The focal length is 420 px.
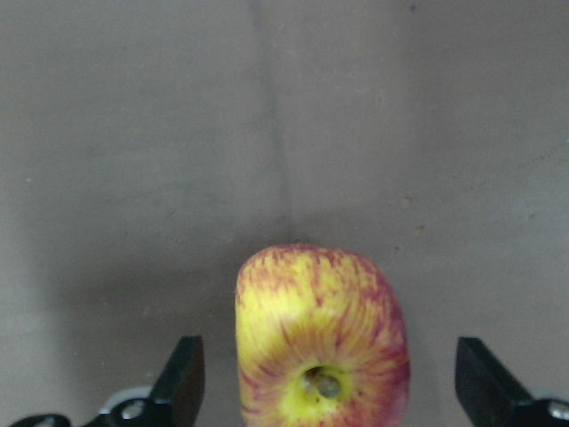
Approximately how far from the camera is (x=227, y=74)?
0.691ft

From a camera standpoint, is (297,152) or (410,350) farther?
(410,350)

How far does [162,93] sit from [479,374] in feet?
0.609

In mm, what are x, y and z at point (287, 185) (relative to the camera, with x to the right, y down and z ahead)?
(-2, -15, 222)

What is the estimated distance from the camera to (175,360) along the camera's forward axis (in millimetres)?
123

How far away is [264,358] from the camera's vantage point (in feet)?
0.452

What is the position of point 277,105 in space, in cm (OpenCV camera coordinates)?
(-0.7, -5.5, 21.4)

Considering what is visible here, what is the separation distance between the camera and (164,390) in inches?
4.22

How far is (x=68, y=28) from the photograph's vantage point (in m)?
0.204

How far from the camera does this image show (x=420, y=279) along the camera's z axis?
0.234 metres

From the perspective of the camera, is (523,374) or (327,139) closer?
(327,139)

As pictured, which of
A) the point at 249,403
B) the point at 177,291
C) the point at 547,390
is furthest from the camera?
the point at 547,390

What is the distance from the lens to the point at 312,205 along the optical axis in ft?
0.736

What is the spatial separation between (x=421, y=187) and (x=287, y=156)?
7.4 centimetres

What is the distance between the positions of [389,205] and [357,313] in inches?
4.01

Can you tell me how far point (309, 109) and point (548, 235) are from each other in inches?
5.97

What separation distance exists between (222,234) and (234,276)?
0.081ft

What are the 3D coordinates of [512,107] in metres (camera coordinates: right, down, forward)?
(0.116, -0.056, 0.219)

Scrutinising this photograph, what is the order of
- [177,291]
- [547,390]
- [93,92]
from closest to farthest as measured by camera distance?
[93,92], [177,291], [547,390]

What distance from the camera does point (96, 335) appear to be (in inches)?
9.22

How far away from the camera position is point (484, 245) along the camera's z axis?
0.761ft

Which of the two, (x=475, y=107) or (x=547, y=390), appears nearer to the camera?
(x=475, y=107)

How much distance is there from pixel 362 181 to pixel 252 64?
83 millimetres
